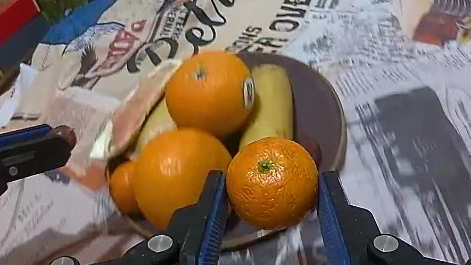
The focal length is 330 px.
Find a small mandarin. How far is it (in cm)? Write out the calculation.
Location: (271, 182)
Opposite edges: (272, 136), (272, 230)
Span in the image = 230 - 136 = 94 px
Real span ≈ 3.4 cm
Distance from the camera = focal length × real span / span in the image = 330 × 3.4 / 94 = 11.9 cm
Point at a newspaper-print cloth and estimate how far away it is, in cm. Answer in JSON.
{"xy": [464, 121], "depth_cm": 22.9}
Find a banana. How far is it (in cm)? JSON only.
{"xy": [271, 105], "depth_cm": 23.7}
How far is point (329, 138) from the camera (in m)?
0.227
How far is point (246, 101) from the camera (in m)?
0.216
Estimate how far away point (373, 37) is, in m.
0.355
